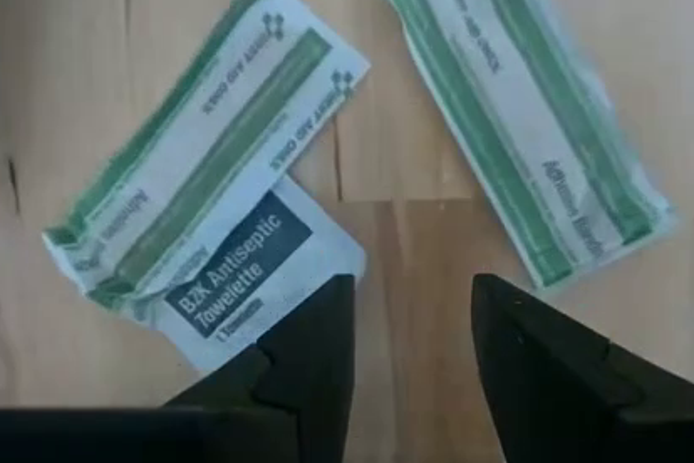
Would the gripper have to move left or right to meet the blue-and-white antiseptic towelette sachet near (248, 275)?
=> Left
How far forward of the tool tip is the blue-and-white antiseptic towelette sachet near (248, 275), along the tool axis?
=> 0.018 m
